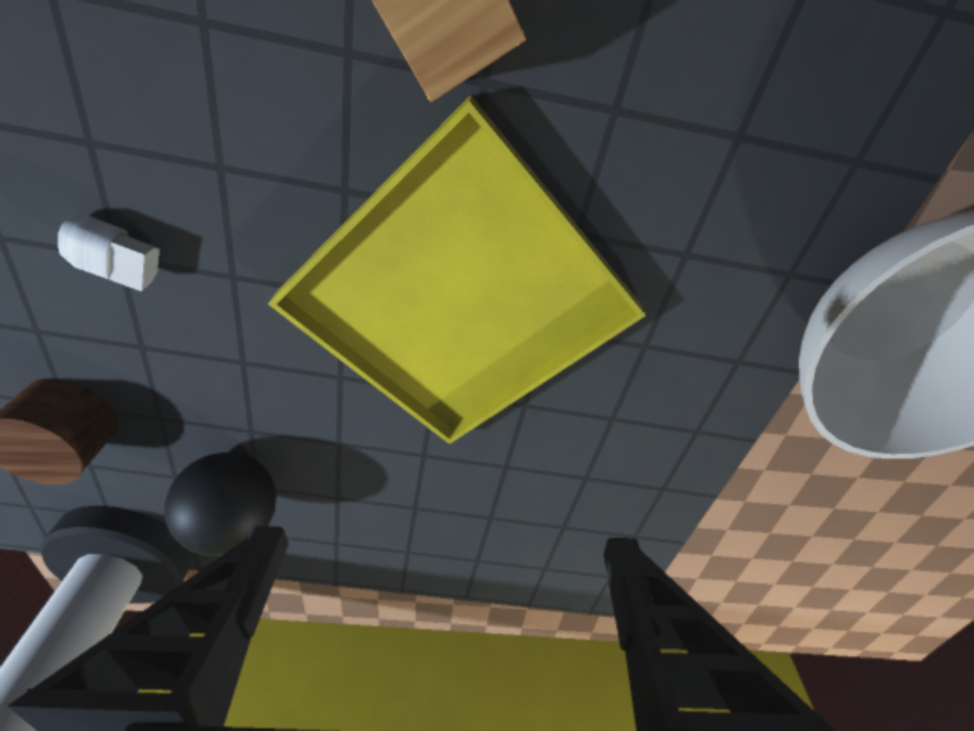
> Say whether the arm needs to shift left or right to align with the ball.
Left.
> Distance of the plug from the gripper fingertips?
19.4 centimeters.
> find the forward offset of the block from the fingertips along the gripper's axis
10.1 centimeters.
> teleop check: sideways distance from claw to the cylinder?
20.9 centimeters to the left.
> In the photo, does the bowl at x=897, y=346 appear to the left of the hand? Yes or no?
No.
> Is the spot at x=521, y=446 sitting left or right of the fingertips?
Right.
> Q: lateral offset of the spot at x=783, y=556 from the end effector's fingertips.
21.8 centimeters to the right.
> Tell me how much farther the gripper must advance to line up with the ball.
9.2 centimeters.
